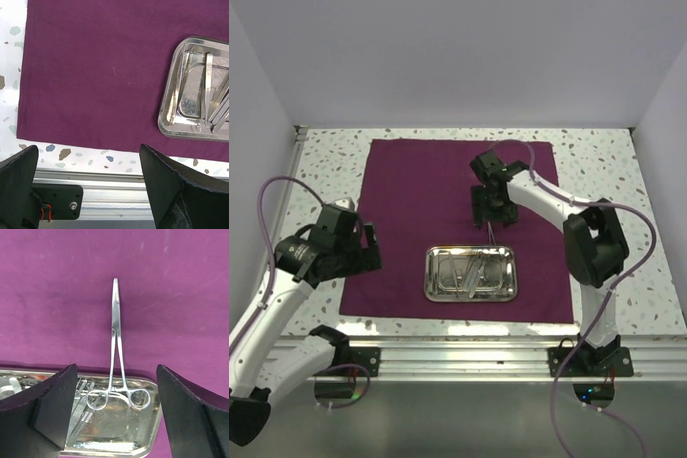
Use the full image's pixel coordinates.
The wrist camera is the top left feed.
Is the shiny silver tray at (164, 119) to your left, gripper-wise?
no
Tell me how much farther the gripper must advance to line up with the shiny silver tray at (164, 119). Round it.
That'd be 5 in.
